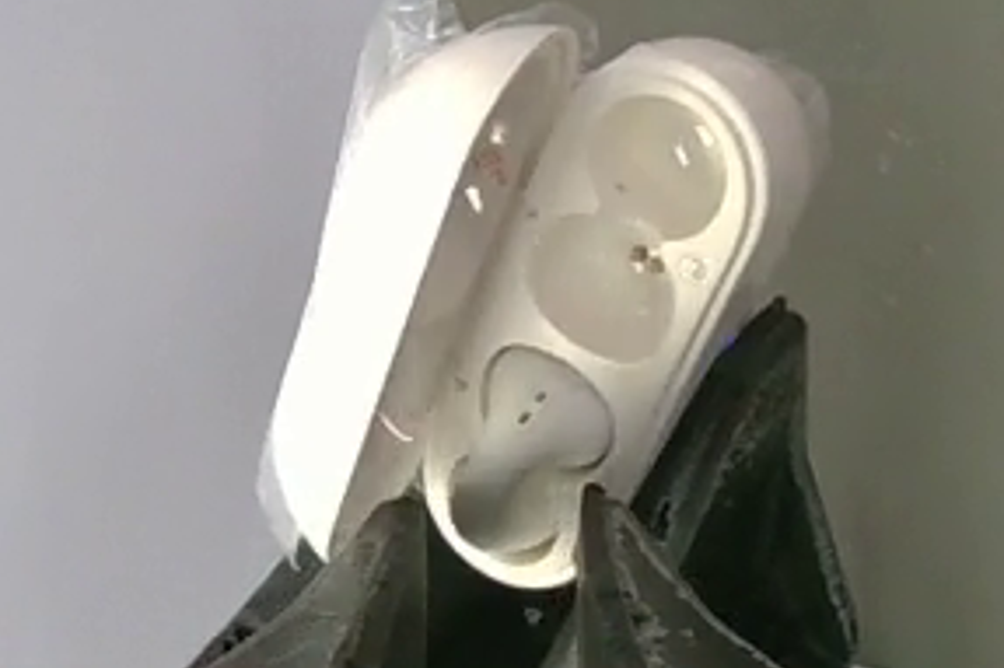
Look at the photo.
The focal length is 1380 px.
| the white earbud z distance from camera | 14.6 centimeters. |
| the charging case - width | 4.0 centimeters. |
| the charging case camera depth | 13.7 centimeters. |
